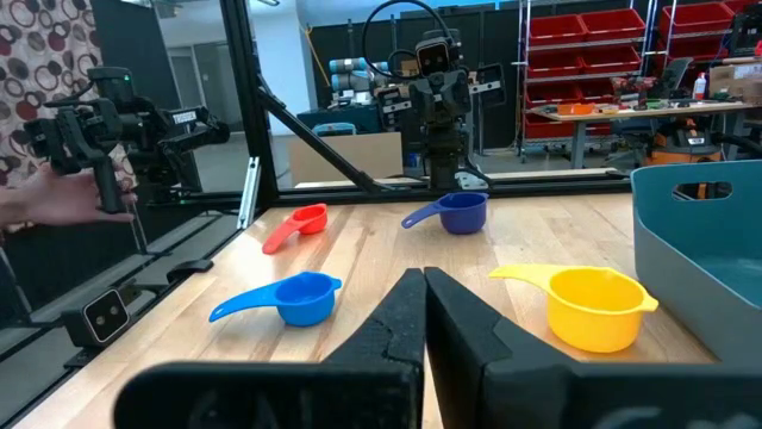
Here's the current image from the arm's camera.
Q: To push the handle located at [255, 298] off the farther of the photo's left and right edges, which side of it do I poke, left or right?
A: left
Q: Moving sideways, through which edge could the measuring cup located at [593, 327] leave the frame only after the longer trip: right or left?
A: left
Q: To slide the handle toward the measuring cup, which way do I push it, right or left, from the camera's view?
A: right
